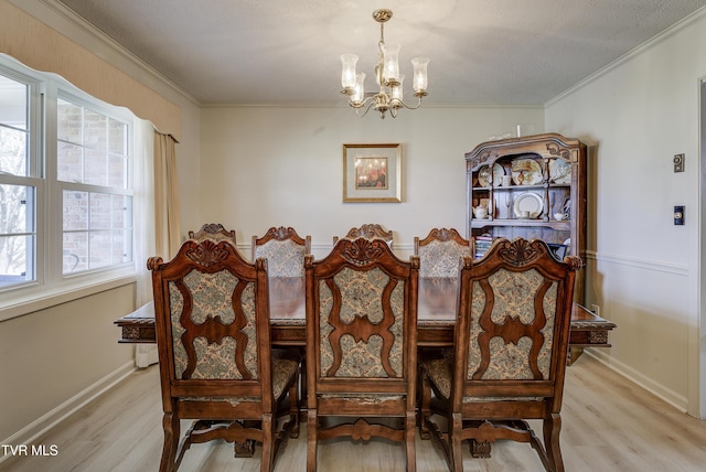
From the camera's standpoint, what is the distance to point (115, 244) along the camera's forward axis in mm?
2781

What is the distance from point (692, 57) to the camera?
217 cm

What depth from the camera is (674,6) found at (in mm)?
2018

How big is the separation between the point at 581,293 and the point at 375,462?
8.12ft

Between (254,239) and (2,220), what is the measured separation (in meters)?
1.53

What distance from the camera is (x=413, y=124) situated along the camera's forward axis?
151 inches

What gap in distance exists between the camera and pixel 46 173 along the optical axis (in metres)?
2.08

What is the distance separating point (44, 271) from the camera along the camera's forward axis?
207cm

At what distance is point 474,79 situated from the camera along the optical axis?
3.11 m

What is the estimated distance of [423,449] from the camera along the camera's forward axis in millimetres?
1821

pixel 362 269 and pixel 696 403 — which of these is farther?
pixel 696 403

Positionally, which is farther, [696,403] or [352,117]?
[352,117]

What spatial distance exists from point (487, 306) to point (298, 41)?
7.01 feet

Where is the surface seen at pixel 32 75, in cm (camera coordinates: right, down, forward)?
(-184, -92, 199)

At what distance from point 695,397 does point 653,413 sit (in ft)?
0.80

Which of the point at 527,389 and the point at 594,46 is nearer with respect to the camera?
the point at 527,389

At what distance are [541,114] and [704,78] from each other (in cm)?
182

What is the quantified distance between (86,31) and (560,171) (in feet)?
12.8

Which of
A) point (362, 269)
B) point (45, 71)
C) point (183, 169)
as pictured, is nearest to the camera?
point (362, 269)

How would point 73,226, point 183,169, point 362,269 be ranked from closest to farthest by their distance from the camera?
1. point 362,269
2. point 73,226
3. point 183,169

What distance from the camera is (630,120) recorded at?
267cm

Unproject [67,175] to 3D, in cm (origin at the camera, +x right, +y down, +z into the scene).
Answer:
(-188, -40, 228)

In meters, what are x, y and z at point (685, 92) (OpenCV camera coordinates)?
(2.11, -0.91, 2.20)
